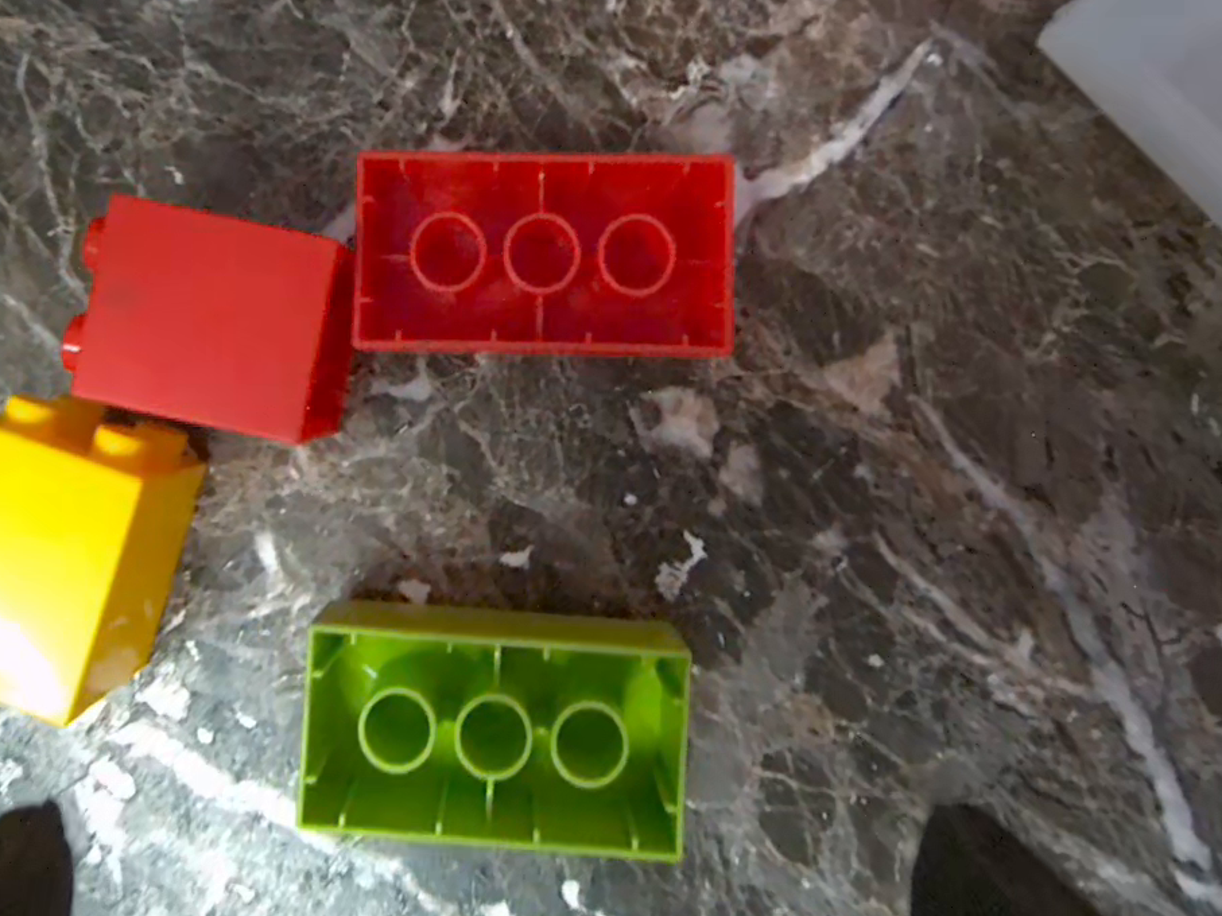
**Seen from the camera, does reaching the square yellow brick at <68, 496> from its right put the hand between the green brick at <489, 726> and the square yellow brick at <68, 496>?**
Yes.

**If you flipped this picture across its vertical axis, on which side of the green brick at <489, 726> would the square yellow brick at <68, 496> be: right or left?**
Right.

